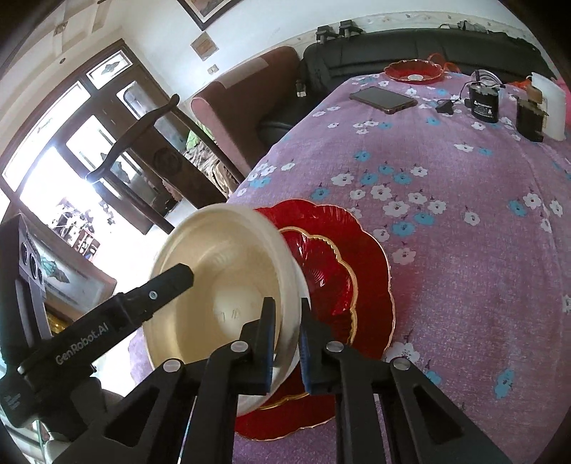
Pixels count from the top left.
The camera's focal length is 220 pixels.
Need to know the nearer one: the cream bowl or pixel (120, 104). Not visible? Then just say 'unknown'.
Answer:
The cream bowl.
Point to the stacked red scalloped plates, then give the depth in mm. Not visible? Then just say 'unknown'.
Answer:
(364, 271), 147 mm
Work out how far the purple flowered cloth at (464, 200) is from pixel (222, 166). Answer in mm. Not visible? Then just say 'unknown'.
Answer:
1543 mm.
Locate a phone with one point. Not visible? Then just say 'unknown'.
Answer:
(384, 99)
